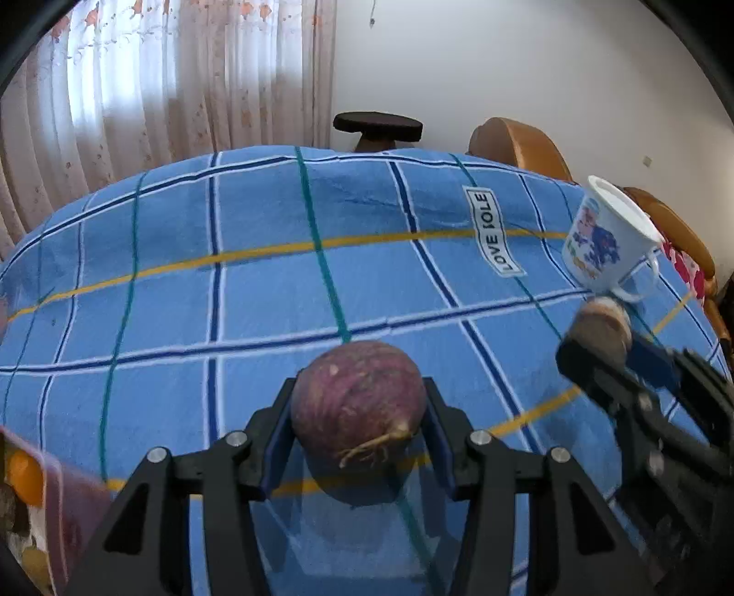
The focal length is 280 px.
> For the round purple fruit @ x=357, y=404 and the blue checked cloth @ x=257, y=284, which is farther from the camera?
blue checked cloth
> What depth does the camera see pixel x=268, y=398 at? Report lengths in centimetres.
13.0
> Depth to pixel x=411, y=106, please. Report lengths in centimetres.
174.1
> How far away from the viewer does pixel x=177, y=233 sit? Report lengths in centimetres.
18.3
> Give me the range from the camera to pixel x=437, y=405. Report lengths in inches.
3.7
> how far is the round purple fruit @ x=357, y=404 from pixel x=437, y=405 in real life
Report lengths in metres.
0.034
